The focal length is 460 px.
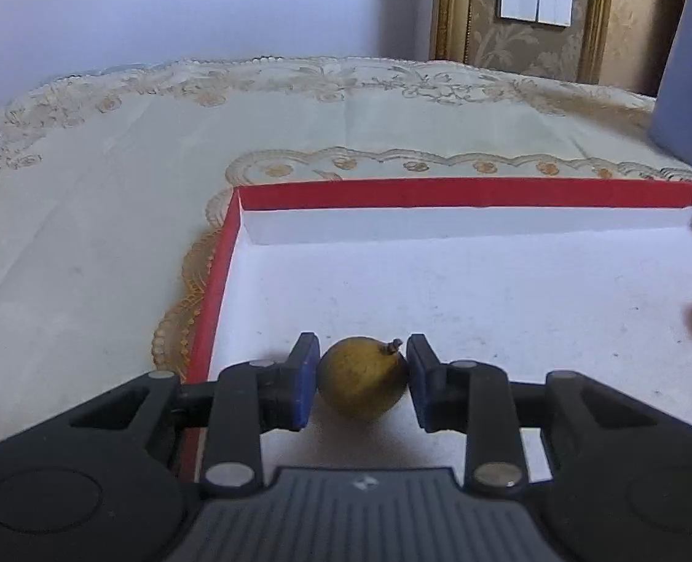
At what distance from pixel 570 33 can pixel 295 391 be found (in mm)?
959

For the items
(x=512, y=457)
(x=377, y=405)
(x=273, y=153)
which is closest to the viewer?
(x=512, y=457)

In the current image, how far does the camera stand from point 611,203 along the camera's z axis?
0.241 meters

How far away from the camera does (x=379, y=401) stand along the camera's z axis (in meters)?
0.138

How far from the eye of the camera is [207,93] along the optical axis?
432 mm

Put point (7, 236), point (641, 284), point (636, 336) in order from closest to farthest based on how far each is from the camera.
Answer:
point (636, 336), point (641, 284), point (7, 236)

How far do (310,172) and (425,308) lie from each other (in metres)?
0.145

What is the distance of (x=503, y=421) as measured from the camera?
78 millimetres

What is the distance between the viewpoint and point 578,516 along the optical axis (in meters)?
0.050

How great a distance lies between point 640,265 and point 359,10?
0.756 meters

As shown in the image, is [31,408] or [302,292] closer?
[31,408]

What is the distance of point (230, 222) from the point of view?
20.4cm

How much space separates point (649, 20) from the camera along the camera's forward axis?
775mm

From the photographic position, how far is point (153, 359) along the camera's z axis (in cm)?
17.7

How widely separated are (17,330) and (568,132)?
0.453 m

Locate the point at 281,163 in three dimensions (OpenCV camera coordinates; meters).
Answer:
(-0.047, -0.083, 0.316)

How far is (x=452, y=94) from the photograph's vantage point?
446mm

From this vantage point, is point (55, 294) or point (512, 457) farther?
point (55, 294)

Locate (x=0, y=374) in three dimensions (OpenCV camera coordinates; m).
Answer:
(-0.156, 0.047, 0.161)

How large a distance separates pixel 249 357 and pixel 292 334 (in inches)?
0.84

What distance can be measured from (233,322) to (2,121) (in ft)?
1.551

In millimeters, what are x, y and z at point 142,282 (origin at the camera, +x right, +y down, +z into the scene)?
(-101, 3, 213)
